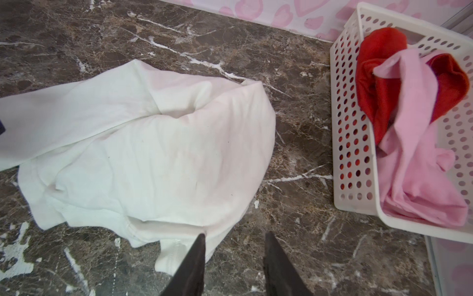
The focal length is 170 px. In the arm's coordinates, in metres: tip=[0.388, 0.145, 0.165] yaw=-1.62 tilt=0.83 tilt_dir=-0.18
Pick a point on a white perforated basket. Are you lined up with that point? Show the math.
White perforated basket: at (355, 172)
Where the gripper would land if lowered vertically: (222, 228)
Offset right in the image ≈ 0.186 m
Offset up in the image ≈ 0.068 m
Image right, in the arm's axes = (cos(yaw), sin(yaw)) = (cos(-1.62), sin(-1.62)) = (-0.049, -0.999)
Image up, in the arm's axes = (-sin(yaw), cos(yaw)) = (0.999, -0.049)
Move = offset right × image right + offset up × image up = 0.186 × (-0.049, -0.999) + 0.068 × (0.999, -0.049) = (0.059, -0.189) m
Goal = tip + move = (0.388, 0.145) + (0.059, -0.189) = (0.447, -0.044) m
Distance to move = √(0.059² + (-0.189)²) = 0.198 m
Lined up (within 0.02 m)? 0.198 ≥ 0.02, so no
